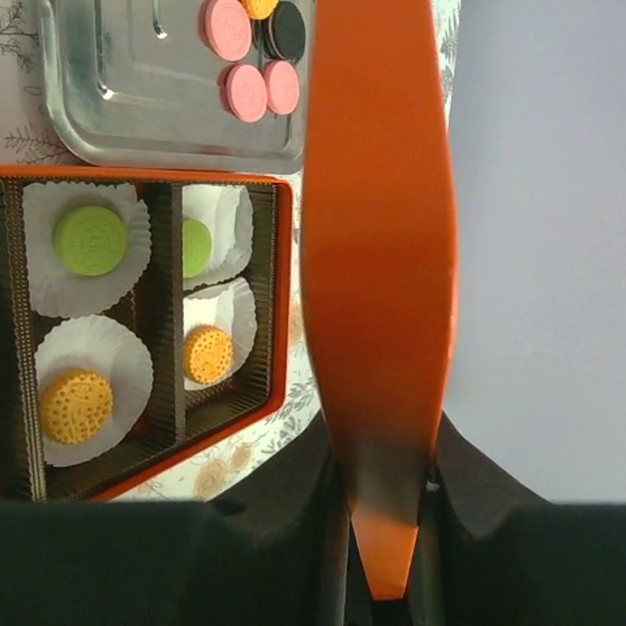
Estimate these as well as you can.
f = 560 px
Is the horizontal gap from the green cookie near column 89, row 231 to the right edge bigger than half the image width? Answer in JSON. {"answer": "yes"}
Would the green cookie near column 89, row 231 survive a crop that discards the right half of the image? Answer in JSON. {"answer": "yes"}
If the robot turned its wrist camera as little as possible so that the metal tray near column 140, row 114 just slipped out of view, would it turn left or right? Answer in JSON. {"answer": "right"}
